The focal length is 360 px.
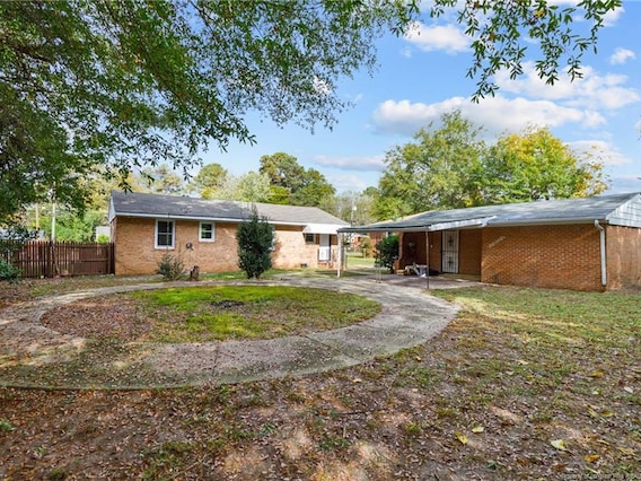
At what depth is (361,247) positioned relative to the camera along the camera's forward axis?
36519 mm

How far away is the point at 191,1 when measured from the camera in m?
4.33

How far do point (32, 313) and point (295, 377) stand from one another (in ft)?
19.7

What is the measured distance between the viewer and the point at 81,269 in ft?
47.5

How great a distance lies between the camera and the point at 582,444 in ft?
8.95

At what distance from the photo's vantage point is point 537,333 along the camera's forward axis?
597cm

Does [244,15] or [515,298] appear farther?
[515,298]

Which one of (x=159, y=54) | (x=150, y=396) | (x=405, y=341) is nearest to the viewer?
(x=150, y=396)

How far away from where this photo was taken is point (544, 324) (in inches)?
262

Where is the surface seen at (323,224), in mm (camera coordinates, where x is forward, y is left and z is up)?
(20406, -157, 916)

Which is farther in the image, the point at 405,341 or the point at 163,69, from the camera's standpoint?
the point at 405,341

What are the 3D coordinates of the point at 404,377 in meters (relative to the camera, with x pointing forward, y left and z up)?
(3.93, -0.91, -1.48)

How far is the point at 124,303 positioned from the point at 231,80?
18.6 feet

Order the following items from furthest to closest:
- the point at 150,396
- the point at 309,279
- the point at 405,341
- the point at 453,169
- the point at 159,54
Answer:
the point at 453,169
the point at 309,279
the point at 405,341
the point at 159,54
the point at 150,396

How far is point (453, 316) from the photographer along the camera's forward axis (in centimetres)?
724

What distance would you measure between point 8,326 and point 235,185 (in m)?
32.9

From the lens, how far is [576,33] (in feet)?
11.4

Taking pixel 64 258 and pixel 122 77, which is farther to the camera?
pixel 64 258

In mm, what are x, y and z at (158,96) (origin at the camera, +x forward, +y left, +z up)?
(4987, 2217, 1969)

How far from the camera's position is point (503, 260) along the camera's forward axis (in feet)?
43.1

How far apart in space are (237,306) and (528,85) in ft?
21.2

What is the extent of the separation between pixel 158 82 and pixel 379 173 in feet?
98.7

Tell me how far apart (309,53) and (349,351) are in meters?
4.09
